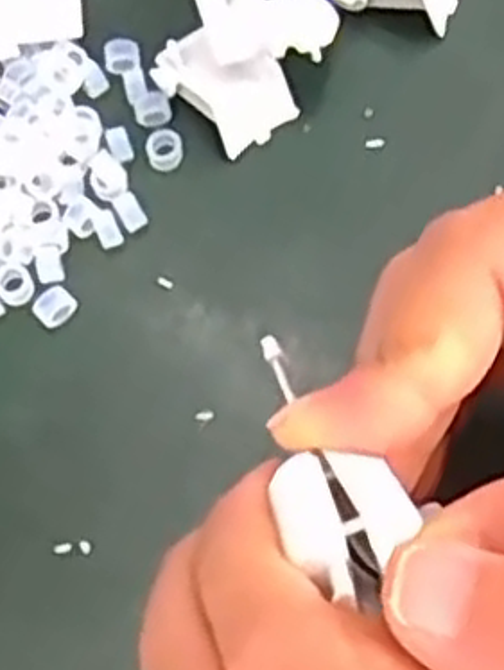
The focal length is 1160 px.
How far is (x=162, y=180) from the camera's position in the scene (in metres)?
0.284

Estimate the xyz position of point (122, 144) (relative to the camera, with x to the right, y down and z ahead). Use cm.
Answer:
(-3.2, -4.7, 28.6)

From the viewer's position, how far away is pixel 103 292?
0.903 feet

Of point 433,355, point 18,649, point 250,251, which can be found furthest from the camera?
point 250,251

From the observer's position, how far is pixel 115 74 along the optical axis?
0.291 m

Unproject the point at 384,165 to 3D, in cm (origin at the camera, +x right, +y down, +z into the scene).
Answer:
(3.3, -4.2, 28.6)

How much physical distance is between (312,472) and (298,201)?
0.372 feet

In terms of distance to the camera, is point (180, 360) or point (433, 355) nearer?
point (433, 355)

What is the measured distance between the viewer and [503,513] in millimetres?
177

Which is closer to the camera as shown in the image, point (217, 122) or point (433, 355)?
point (433, 355)

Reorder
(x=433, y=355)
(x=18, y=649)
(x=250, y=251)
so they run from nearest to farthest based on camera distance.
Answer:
1. (x=433, y=355)
2. (x=18, y=649)
3. (x=250, y=251)

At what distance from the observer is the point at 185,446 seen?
263mm

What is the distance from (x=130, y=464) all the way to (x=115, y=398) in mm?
16

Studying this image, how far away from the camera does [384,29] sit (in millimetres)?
295

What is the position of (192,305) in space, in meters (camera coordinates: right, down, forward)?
(-0.014, -0.007, 0.275)

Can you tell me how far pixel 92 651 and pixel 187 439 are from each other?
4.9 cm

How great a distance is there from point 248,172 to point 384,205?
0.035 m

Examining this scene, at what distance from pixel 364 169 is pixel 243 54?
42mm

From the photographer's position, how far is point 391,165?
0.286 metres

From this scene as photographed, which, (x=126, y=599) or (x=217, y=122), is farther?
(x=217, y=122)

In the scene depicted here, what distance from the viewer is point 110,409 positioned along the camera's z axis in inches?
10.52

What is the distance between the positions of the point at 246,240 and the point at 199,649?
5.03 inches

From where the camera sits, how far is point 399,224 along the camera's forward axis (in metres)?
0.281
